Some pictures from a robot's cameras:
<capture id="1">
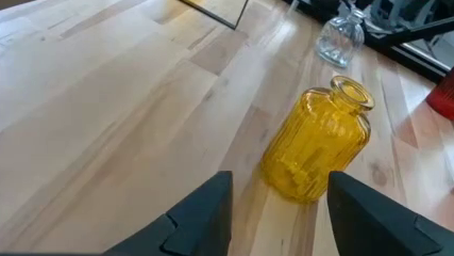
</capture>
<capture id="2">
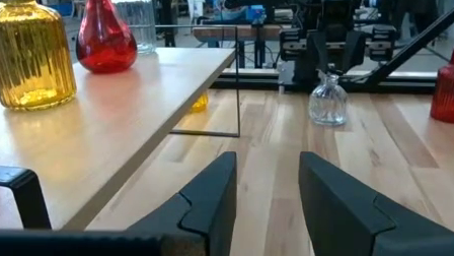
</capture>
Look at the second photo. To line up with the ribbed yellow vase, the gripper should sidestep left.
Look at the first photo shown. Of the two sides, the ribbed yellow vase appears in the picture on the right.
